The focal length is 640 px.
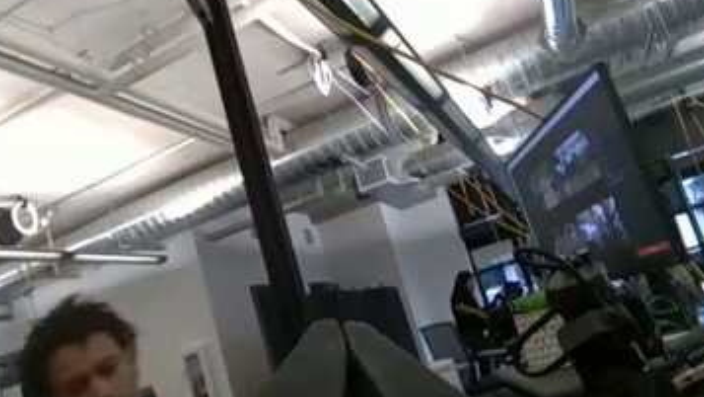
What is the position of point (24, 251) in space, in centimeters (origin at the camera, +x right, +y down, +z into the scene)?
(-219.5, 35.5, 407.4)

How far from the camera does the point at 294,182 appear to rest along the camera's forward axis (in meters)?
4.35

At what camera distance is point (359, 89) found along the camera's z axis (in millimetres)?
3785

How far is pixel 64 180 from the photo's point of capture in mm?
3962

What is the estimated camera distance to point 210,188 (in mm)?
4241

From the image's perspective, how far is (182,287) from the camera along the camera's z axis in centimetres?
437.2

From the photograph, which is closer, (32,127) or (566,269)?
(566,269)

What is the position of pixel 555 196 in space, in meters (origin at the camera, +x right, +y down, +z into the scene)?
(0.377, -0.001, 1.245)

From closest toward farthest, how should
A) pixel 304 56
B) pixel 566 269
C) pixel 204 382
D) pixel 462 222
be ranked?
pixel 566 269
pixel 304 56
pixel 204 382
pixel 462 222

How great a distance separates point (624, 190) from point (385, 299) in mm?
2685

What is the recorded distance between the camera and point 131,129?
3711 mm

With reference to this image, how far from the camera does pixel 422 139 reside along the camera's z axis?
13.923ft

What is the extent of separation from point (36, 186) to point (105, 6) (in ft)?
5.51

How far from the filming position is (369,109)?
387.9cm

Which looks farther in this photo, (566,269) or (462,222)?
(462,222)

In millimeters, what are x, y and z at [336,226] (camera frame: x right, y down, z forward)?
(-126, 206, 4655)

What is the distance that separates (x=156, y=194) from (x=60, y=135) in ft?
2.98

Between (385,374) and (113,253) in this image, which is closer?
(385,374)

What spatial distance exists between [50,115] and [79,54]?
569 millimetres

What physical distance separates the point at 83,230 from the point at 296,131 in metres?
1.67

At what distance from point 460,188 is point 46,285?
3.10 m

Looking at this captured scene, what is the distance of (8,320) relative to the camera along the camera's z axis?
4390 millimetres

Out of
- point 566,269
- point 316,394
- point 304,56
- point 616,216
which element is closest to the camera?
point 316,394
